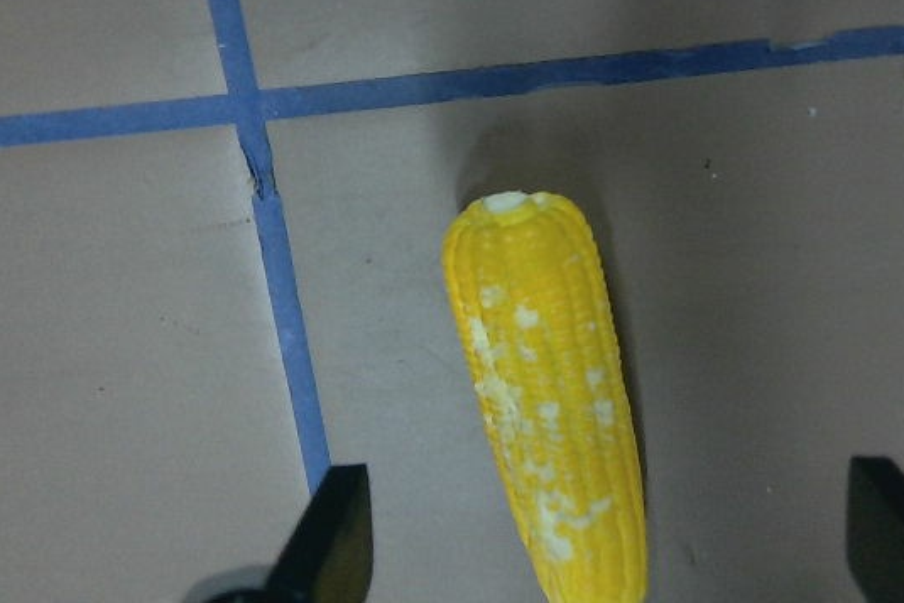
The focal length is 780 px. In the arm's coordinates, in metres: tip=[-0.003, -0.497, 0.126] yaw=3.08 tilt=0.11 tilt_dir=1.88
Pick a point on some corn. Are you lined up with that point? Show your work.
Corn: at (548, 399)
Spot straight below the gripper: (574, 340)
Offset right in the image ≈ -0.009 m
Offset up in the image ≈ -0.019 m
Image right, in the arm's axes = (cos(yaw), sin(yaw)) = (cos(3.08), sin(3.08)) = (-0.998, 0.062)
Image up, in the arm's axes = (-sin(yaw), cos(yaw)) = (-0.062, -0.998)
Move = offset right × image right + offset up × image up = -0.009 × (-0.998, 0.062) + (-0.019) × (-0.062, -0.998) = (0.010, 0.018) m
Target = tip + move = (-0.003, -0.497) + (0.010, 0.018) = (0.007, -0.479) m
Distance to move = √(0.010² + 0.018²) = 0.021 m
Lined up (within 0.02 m)? 0.021 ≥ 0.02, so no
